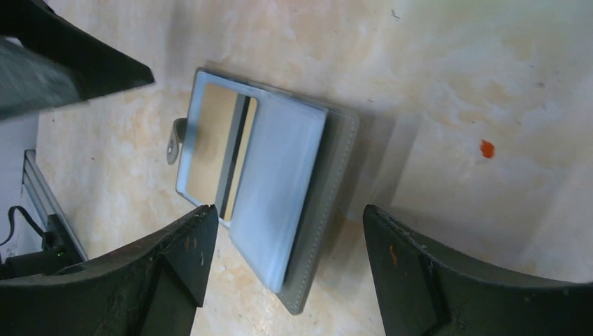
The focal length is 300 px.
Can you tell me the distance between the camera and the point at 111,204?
0.35 metres

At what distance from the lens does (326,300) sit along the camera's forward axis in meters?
0.17

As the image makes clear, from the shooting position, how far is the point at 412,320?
0.09 meters

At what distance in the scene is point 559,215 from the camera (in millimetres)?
108

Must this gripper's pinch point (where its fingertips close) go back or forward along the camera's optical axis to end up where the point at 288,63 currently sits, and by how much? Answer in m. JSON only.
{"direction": "forward", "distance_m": 0.033}

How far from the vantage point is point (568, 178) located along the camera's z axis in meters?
0.11

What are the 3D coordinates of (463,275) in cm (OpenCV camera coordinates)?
(3.7, 2.3, 6.7)

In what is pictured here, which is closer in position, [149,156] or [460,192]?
[460,192]

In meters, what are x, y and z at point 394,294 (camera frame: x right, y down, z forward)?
(0.033, 0.042, 0.103)

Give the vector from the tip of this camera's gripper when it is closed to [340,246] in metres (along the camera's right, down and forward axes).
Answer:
(0.028, 0.021, 0.015)

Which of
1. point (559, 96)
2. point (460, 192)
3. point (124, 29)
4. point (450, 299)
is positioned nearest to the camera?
point (450, 299)

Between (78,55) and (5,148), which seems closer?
(78,55)

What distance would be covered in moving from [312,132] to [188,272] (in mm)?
77

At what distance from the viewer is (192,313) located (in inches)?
4.51

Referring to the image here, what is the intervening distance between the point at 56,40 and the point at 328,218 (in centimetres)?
22.1

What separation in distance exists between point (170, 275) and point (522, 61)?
5.73 inches

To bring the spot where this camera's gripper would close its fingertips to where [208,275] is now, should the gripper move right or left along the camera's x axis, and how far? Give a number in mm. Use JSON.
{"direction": "left", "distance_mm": 35}

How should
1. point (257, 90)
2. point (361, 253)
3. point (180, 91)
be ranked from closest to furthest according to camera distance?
point (361, 253) < point (257, 90) < point (180, 91)

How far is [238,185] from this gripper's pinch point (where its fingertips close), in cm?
6.0

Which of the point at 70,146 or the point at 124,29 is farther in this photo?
the point at 70,146

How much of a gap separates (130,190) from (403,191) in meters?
0.29

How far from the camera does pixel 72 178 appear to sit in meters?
0.43

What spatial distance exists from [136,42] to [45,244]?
1.245 ft

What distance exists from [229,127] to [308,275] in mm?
110

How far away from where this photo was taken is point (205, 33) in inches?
9.09

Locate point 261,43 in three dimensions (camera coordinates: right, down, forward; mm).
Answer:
(-23, -82, 195)

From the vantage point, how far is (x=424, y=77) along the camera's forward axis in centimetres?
13.5
